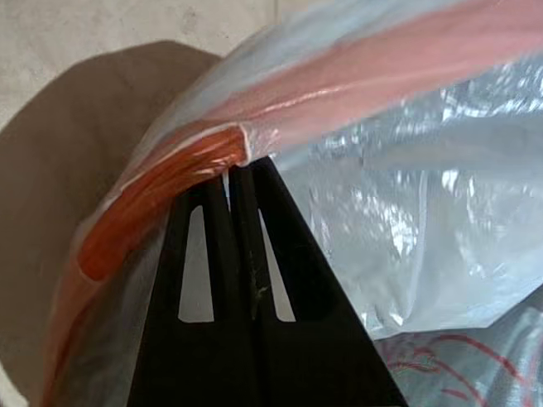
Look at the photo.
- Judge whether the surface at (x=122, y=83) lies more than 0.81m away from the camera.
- no
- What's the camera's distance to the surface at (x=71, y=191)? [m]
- approx. 0.369m
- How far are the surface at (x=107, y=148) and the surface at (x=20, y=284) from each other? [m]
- approx. 0.115m
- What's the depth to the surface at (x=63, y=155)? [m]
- approx. 0.364m
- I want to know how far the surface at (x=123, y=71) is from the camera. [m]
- approx. 0.379m
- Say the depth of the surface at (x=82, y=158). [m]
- approx. 0.370m
